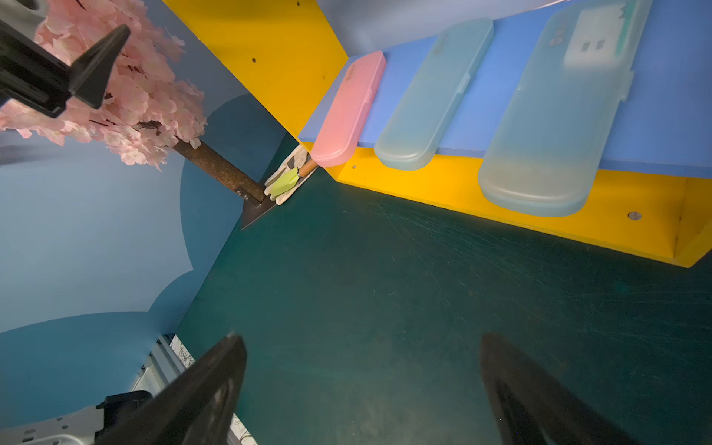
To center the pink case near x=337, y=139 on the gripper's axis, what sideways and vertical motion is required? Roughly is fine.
Jog 3 cm to the left and 1 cm up.
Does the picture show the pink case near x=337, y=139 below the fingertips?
No.
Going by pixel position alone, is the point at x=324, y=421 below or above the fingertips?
The point at x=324, y=421 appears below the fingertips in the camera image.
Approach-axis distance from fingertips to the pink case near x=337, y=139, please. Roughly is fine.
It's 30 cm.
